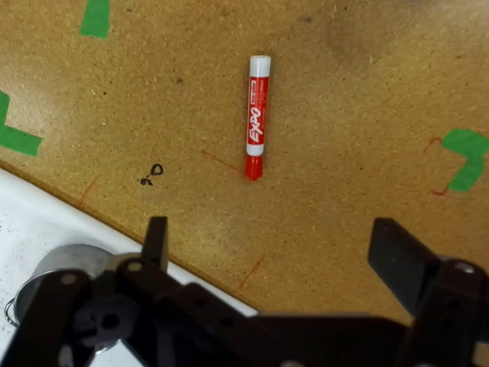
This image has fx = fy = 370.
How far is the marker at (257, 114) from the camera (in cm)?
36.1
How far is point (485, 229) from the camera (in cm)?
45.2
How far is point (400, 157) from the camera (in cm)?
40.1
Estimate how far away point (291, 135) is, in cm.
38.3
